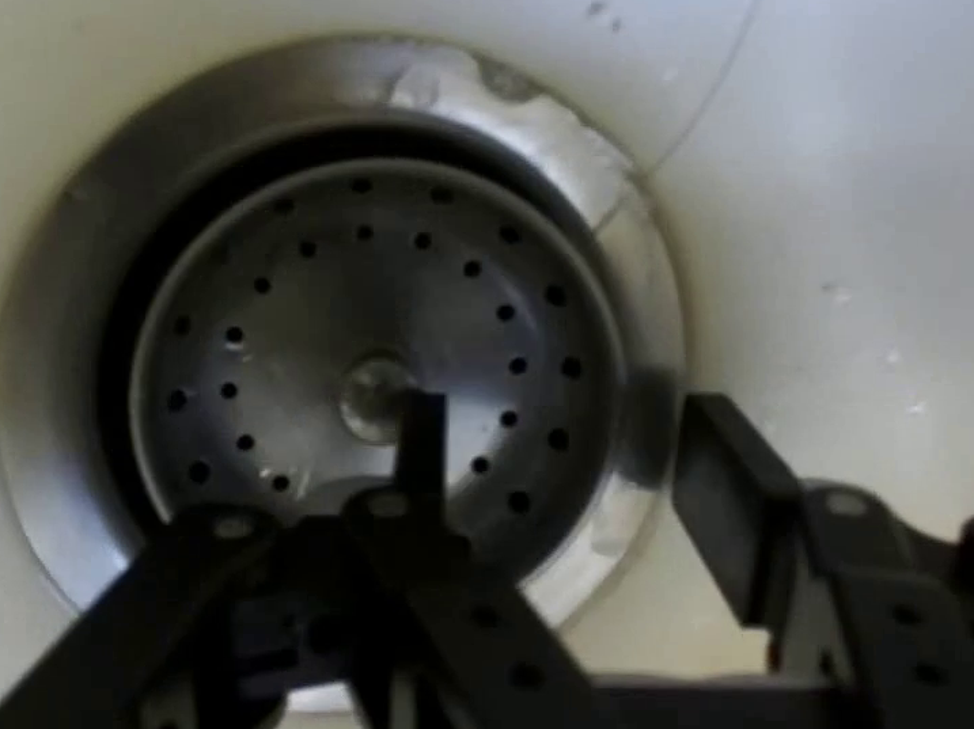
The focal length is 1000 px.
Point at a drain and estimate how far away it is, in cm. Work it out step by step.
Position in the image: (340, 295)
Endpoints: (146, 315), (613, 392)
Size in the image = √((613 − 146)² + (392 − 315)²) = 473 px
Physical size ≈ 7.7 cm
Depth = focal length × physical size ÷ size in the image = 1000 × 7.7 ÷ 473 = 16.3 cm
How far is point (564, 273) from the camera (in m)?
0.159
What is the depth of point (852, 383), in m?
0.173
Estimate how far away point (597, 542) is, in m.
0.172
